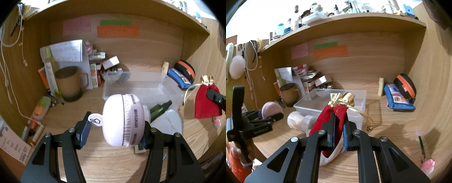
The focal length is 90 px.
- Give me the direct distance from the blue pouch at (398, 98) to the red velvet pouch at (337, 112). Tell me briefly.
- About 11.8in, straight-line.
- Give me the direct distance from the surface at (270, 99) to the surface at (277, 140). Tell me briefly.
- About 12.5in, straight-line.
- Give me the direct distance from the surface at (305, 34) to the surface at (298, 36). Tell me briefly.
- About 1.5in, straight-line.
- Give me the direct distance from the surface at (294, 70) to the surface at (310, 86). Tell me briefly.
- About 4.9in, straight-line.
- What's the distance to the red velvet pouch at (337, 112) from the camera position? Tell me briefly.
- Estimated at 4.2in.
- Which object has the greater depth, the blue pouch at (398, 98) or the surface at (310, 86)? Tell me briefly.
- The surface at (310, 86) is farther.
- Tell me which of the surface at (270, 99) and the surface at (298, 36) is more distant from the lens. Tell me briefly.
- The more distant is the surface at (270, 99).
